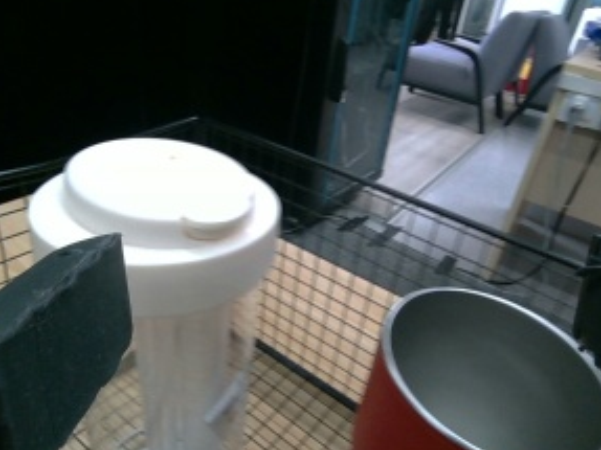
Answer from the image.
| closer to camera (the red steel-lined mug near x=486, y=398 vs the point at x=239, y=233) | the point at x=239, y=233 |
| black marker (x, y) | not found |
